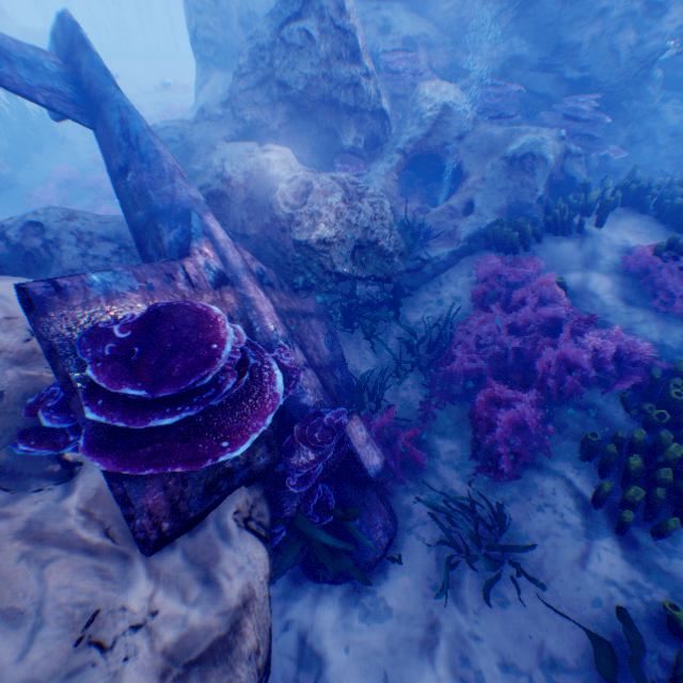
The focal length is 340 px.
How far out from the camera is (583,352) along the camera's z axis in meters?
4.69

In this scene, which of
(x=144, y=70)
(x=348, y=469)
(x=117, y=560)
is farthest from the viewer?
(x=144, y=70)

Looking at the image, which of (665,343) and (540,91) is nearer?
(665,343)

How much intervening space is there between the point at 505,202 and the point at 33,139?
72.0 ft

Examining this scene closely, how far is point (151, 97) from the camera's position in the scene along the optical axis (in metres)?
23.2

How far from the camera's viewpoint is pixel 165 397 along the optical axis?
2836 mm

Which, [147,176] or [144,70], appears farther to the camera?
[144,70]

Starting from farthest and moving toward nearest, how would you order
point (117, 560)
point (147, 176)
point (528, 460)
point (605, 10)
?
point (605, 10) → point (147, 176) → point (528, 460) → point (117, 560)

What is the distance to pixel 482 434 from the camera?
5137 mm

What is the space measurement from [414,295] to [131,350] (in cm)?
585

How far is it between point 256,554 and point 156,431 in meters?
1.48

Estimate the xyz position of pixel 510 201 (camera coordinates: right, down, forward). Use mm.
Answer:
(3663, -3039, 7395)

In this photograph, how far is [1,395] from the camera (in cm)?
334

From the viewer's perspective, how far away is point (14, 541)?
2285mm

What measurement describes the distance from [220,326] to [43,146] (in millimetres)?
22135

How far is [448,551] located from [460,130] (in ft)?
30.1

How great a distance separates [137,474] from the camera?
2.62 m

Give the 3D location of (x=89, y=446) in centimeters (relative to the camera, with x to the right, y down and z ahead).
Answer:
(-203, 84, 274)

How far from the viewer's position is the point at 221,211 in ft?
20.0

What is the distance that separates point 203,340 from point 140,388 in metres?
0.59

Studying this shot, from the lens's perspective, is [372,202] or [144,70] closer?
[372,202]

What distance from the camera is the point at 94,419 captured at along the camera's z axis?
2.81 metres

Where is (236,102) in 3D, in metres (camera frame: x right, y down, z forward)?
(-2.39, -5.42, 7.76)
